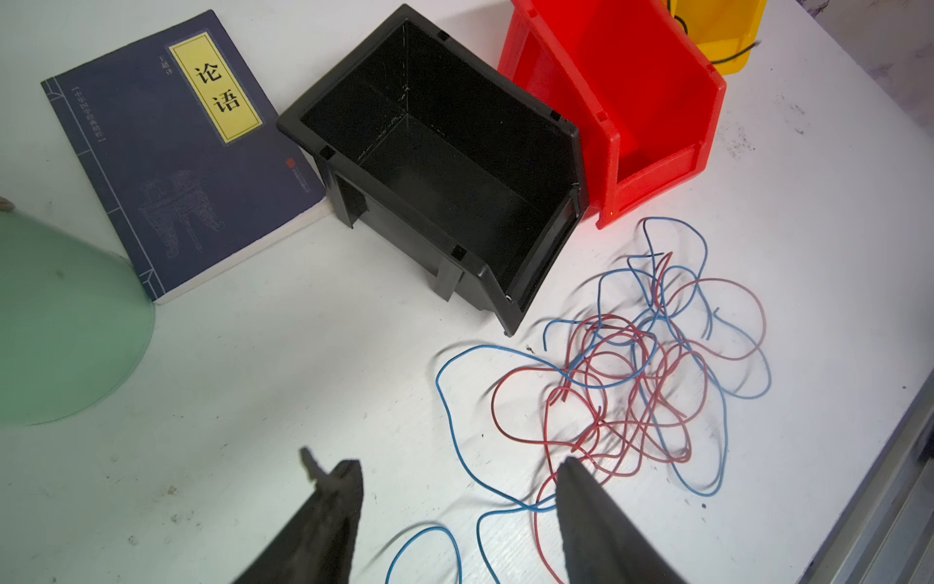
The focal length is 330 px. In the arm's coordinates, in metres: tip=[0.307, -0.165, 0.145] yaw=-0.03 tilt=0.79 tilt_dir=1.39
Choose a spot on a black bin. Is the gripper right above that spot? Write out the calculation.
Black bin: pixel (429, 151)
Going straight down, the gripper lands at: (430, 430)
Error right in the picture ≈ -0.007 m
Error up in the picture ≈ 0.204 m
Picture right, in the arm's axes = (cos(yaw), sin(yaw)) = (cos(-0.03), sin(-0.03)) = (1.000, -0.030)
Picture up, in the arm's axes = (-sin(yaw), cos(yaw)) = (0.030, 1.000)
Move = error right × picture right + error up × picture up = -0.007 × (1.000, -0.030) + 0.204 × (0.030, 1.000) = (-0.001, 0.204) m
New position = tip + move = (0.307, -0.165) + (-0.001, 0.204) = (0.306, 0.039) m
Length of the move = √((-0.001)² + 0.204²) = 0.204 m
Lined up (within 0.02 m)? 0.204 ≥ 0.02, so no
